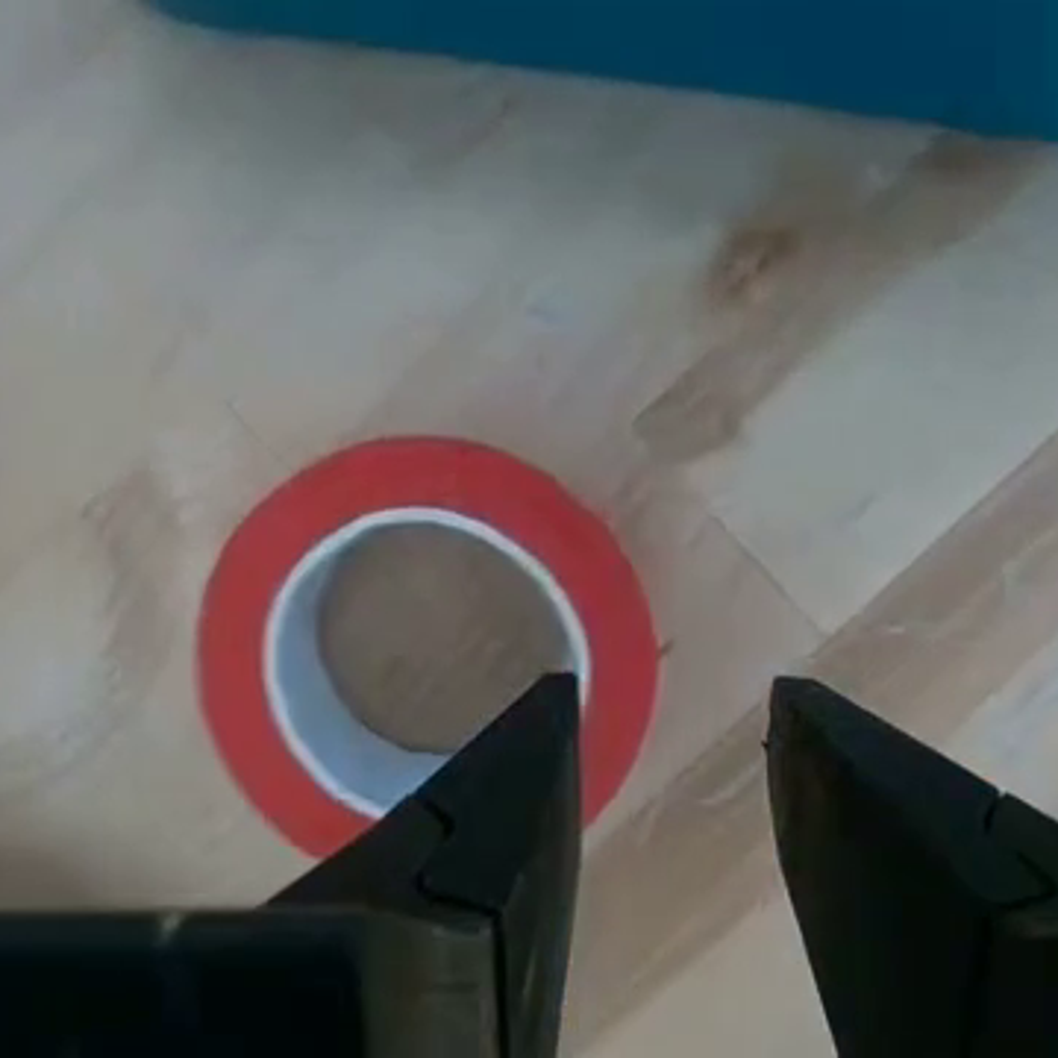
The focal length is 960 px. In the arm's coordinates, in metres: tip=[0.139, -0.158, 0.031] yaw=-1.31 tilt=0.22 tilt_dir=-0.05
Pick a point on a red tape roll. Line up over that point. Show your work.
Red tape roll: pixel (321, 774)
Going straight down, the gripper lands at: (633, 633)
Offset right in the image ≈ -0.047 m
Offset up in the image ≈ -0.022 m
Image right, in the arm's axes = (cos(yaw), sin(yaw)) = (cos(-1.31), sin(-1.31)) = (0.258, -0.966)
Image up, in the arm's axes = (-sin(yaw), cos(yaw)) = (0.966, 0.258)
Move = offset right × image right + offset up × image up = -0.047 × (0.258, -0.966) + (-0.022) × (0.966, 0.258) = (-0.033, 0.040) m
Goal = tip + move = (0.139, -0.158) + (-0.033, 0.040) = (0.106, -0.118) m
Length of the move = √((-0.033)² + 0.040²) = 0.052 m
Lined up before the move (within 0.02 m)? 0.052 ≥ 0.02, so no
